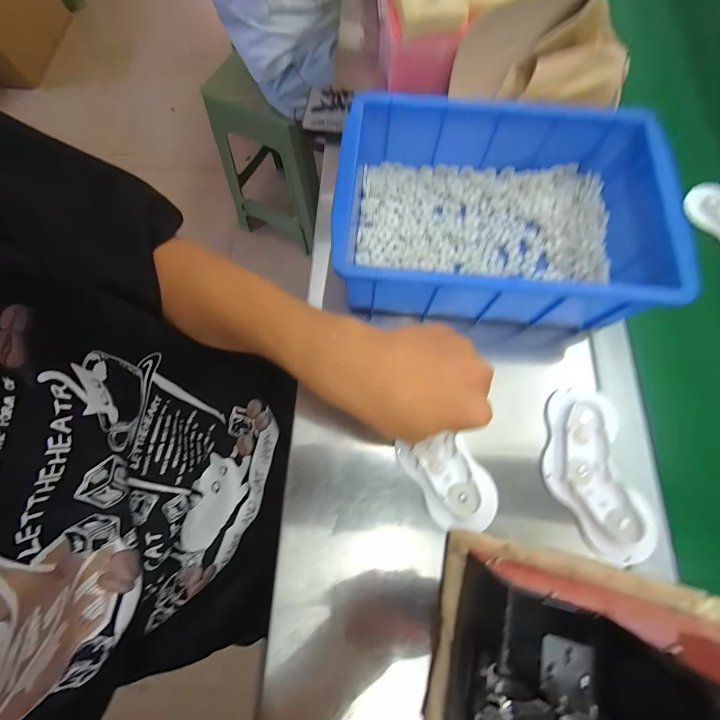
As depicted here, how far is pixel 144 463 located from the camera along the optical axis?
0.270 m

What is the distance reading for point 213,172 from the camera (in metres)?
1.519

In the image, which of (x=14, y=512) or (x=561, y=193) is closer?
(x=14, y=512)

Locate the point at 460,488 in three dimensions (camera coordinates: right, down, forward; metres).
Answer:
(0.089, 0.114, 0.282)

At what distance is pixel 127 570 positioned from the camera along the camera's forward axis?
24.1 cm

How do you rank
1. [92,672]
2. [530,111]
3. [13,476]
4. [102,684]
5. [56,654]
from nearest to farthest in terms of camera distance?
[13,476] < [56,654] < [92,672] < [102,684] < [530,111]

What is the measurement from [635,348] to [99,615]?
75.6 cm

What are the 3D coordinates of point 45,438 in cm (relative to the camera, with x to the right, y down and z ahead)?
(-18.1, 4.5, 18.1)

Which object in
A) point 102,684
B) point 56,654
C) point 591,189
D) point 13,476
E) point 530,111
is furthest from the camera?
point 591,189

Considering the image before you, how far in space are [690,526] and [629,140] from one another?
51.1 cm

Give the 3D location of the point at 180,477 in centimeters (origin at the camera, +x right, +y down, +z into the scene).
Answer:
(-16.2, 10.6, 28.4)

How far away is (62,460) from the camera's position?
19.0 centimetres

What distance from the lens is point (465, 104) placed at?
0.314 m

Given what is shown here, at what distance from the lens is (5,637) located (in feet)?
0.540

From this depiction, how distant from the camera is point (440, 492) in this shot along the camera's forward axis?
282 mm

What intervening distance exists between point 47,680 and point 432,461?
30.6cm

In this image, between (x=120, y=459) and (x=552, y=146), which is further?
(x=552, y=146)

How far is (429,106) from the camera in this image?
1.037ft

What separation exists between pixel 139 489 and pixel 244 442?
10.0cm

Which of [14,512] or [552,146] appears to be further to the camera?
[552,146]

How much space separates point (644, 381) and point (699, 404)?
0.071 metres

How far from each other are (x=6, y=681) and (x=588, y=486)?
414 mm

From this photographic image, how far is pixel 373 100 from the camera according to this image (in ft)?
1.028
